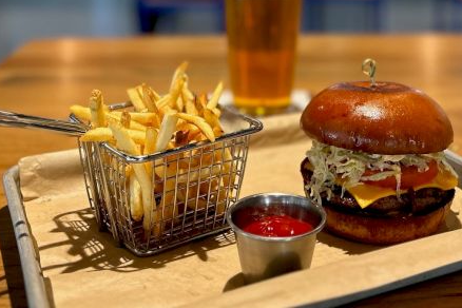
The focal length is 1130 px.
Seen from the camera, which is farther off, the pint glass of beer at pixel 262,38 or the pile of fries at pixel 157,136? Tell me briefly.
I think the pint glass of beer.
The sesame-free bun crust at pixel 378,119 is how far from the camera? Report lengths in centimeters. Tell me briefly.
Roughly 83cm.
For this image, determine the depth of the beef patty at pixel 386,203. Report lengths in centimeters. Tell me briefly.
Somewhere near 82cm.
